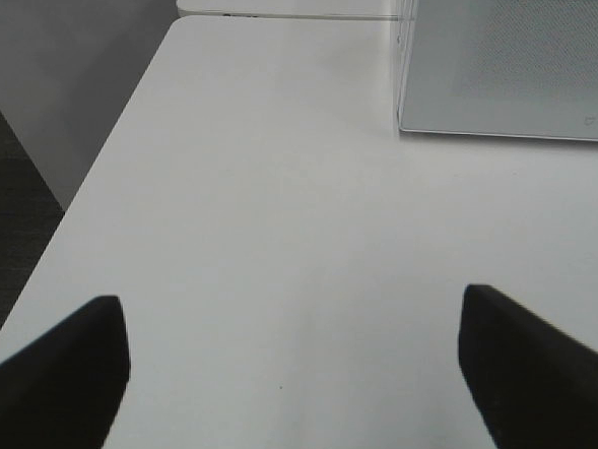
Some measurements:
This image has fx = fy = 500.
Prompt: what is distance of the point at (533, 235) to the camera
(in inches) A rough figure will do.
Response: Around 17 inches.

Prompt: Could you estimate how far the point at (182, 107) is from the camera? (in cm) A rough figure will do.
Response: 56 centimetres.

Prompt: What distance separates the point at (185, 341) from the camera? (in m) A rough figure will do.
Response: About 0.38 metres from the camera.

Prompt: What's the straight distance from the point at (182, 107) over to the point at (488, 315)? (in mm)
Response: 511 millimetres

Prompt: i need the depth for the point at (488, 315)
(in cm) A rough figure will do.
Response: It's roughly 11 centimetres from the lens.

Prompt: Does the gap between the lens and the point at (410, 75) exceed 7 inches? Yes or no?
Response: Yes.

